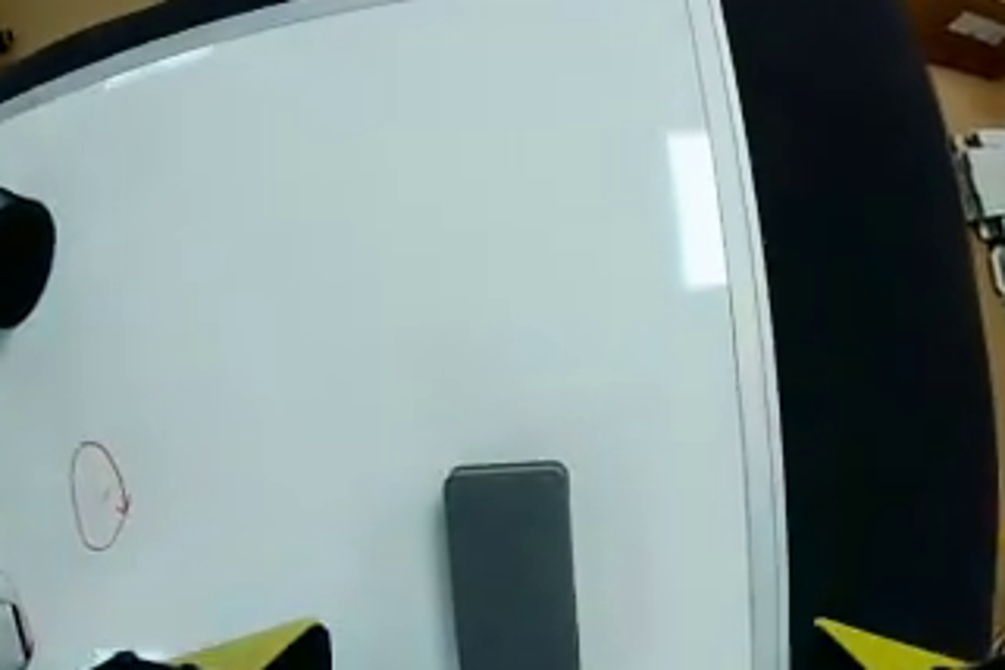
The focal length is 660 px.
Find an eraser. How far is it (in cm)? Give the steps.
Pixel: (515, 593)
Edge pixels: (452, 602), (573, 594)
Size in the image = sqrt((573 - 452)**2 + (602 - 594)**2) = 121 px
Physical size ~ 4.8 cm
Distance = focal length * physical size / size in the image = 660 * 4.8 / 121 = 26.2 cm
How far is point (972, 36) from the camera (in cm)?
96.6
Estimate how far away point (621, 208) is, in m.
0.29
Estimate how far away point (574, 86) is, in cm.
30.0
